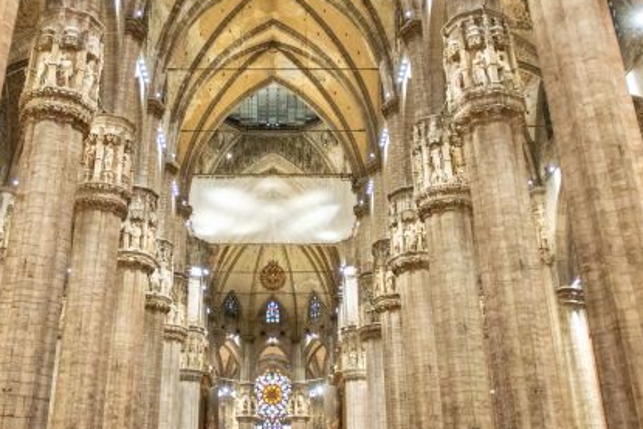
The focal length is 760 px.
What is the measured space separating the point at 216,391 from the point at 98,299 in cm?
3228

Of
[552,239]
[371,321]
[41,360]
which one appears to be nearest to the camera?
[41,360]

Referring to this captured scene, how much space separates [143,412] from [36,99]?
47.6 feet

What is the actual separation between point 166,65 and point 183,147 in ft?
23.5

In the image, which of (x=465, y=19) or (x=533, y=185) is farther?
(x=533, y=185)

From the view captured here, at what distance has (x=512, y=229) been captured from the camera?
629 inches

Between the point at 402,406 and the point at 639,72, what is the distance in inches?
508

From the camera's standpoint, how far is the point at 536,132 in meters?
27.4

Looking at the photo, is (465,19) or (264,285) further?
(264,285)

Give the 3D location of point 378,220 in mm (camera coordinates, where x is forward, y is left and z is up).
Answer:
(31517, -2285, -196)

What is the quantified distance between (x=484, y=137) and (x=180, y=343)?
21002 mm

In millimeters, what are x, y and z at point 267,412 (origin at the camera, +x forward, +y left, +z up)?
(54543, 3937, -13807)

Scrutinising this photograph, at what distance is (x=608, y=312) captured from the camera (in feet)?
34.3

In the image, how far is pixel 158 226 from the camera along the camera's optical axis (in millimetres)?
28688

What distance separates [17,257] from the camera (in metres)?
14.3

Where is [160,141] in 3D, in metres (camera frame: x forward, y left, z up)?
(29.20, 6.33, 2.87)

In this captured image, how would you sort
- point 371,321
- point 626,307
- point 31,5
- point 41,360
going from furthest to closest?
1. point 371,321
2. point 31,5
3. point 41,360
4. point 626,307

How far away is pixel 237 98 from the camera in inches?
1495

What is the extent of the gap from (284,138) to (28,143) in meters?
30.0

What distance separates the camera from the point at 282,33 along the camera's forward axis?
117 ft

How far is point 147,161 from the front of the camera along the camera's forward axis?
2755cm

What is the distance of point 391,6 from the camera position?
93.3 feet

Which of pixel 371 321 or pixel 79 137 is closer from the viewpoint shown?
pixel 79 137
